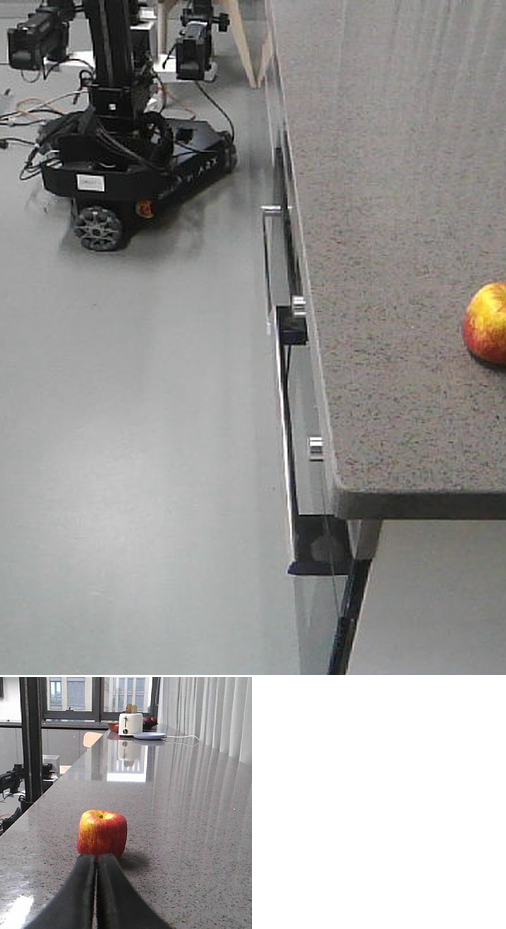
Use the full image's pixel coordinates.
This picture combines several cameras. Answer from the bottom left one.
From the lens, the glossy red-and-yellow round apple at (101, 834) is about 39 cm away.
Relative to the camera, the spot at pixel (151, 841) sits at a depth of 50 cm.
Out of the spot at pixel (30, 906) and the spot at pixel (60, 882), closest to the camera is the spot at pixel (30, 906).
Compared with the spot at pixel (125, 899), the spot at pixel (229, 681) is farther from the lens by 144 cm.
